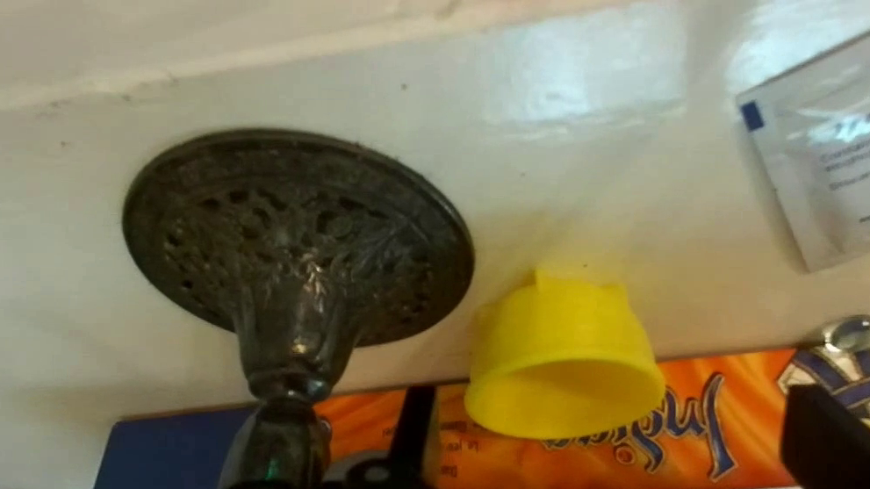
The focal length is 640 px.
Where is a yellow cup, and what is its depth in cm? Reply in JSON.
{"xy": [565, 374], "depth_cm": 20.0}
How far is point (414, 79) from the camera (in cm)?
13.2
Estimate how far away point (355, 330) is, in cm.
17.2
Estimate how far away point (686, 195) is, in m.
0.163
